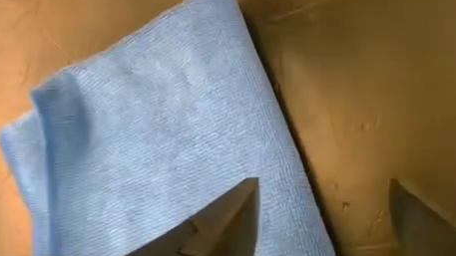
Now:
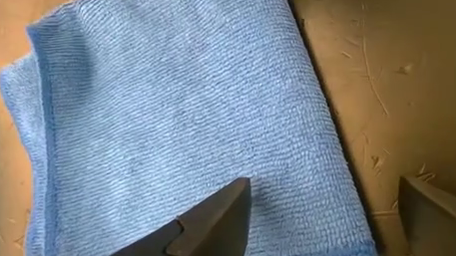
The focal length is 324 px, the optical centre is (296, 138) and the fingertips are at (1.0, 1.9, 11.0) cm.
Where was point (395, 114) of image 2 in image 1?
[360, 166]
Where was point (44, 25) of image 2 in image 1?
[45, 89]
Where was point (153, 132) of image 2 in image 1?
[149, 186]
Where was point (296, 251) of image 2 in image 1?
out of view
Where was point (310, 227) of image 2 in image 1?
out of view
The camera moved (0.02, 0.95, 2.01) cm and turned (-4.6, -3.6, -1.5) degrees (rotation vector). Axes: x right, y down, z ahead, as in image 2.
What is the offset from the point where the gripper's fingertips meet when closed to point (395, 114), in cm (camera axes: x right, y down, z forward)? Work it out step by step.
In image 1: (360, 166)
Lens distortion: small
With the camera's turn undone = (360, 166) rotated by (4.6, 3.6, 1.5) degrees = (381, 142)
Parallax in y = 142 − 114 = 28 px
Pixels from centre = 142 − 138 = 4 px
Depth = (focal length × move down − pixels from centre × move ahead) / parallax = (324 × 0.95 − 4 × 2.01) / 28 = (307.8 − 8.04) / 28 = 299.76 / 28 = 10.7 cm
Right of the camera = (x − centre x) × depth / focal length = (395 − 296) × 10.7 / 324 = 3.3 cm
Down from the camera = (y − centre y) × depth / focal length = (114 − 138) × 10.7 / 324 = -0.8 cm
From the fingertips = (right, down, depth) − fingertips = (3.3, -0.8, 10.7) − (1.0, 1.9, 11.0) = (2.3, -2.7, -0.3) cm
Between the fingers? no
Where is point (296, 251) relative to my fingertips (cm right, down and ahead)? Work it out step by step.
In image 1: out of view, so can't triangulate
Depth ≈ 10.4 cm
Right of the camera = (x − centre x) × depth / focal length = (296 − 296) × 10.4 / 324 = 0.0 cm
Down from the camera = (y − centre y) × depth / focal length = (251 − 138) × 10.4 / 324 = 3.6 cm
From the fingertips = (right, down, depth) − fingertips = (0.0, 3.6, 10.4) − (1.0, 1.9, 11.0) = (-1.0, 1.7, -0.6) cm
Between the fingers? maybe
